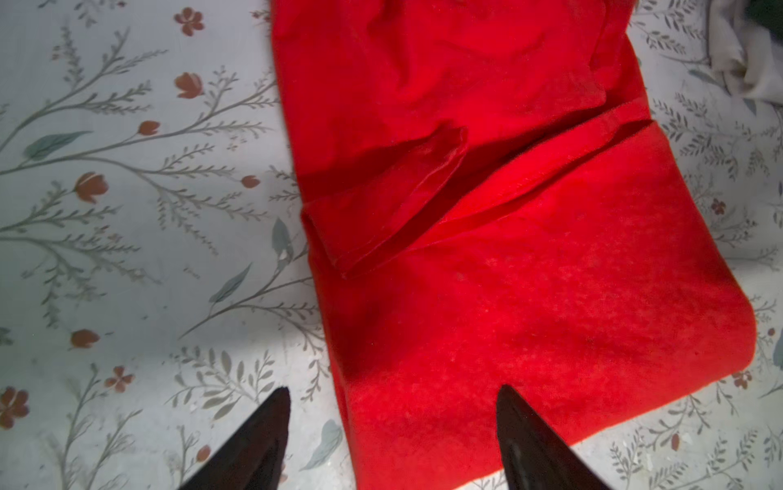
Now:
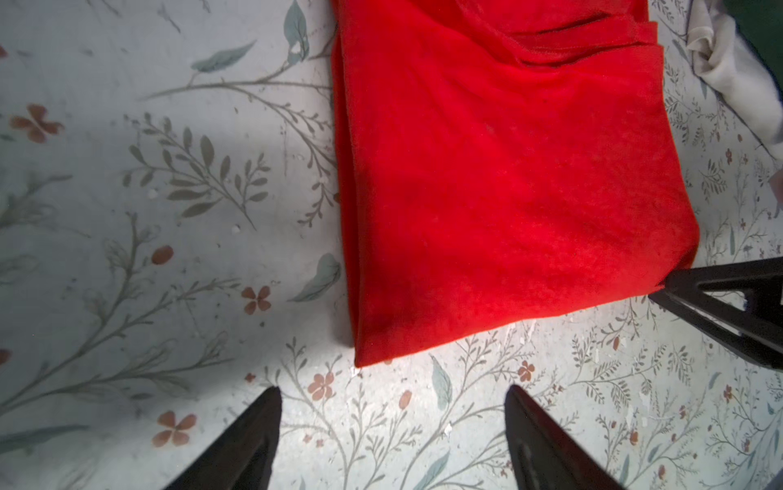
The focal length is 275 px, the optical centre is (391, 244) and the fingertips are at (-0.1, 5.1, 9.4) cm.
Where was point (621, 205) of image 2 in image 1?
[632, 308]
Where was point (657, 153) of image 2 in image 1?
[677, 228]
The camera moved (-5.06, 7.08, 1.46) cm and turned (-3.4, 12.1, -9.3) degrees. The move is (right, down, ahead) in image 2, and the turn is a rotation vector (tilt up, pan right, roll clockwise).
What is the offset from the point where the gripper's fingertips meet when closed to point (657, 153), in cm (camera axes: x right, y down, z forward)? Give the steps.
Match in image 1: (677, 228)
Lens distortion: small
Without the rotation = (677, 228) rotated by (3.4, -12.1, 9.3) degrees = (577, 250)
Disparity in y = 250 - 153 = 97 px
Pixels from centre = 250 - 244 = 6 px
Depth = (focal length · move down - pixels from centre · move ahead) / disparity = (275 · 7.08 - 6 · 1.46) / 97 = (1947 - 8.76) / 97 = 1938.24 / 97 = 20.0 cm
Right of the camera ≈ 19.4 cm
Down from the camera ≈ -6.2 cm
Offset = (right, down, depth) - fingertips = (19.4, -6.2, 20.0) - (-0.1, 5.1, 9.4) = (19.5, -11.3, 10.6) cm
Between the fingers? no
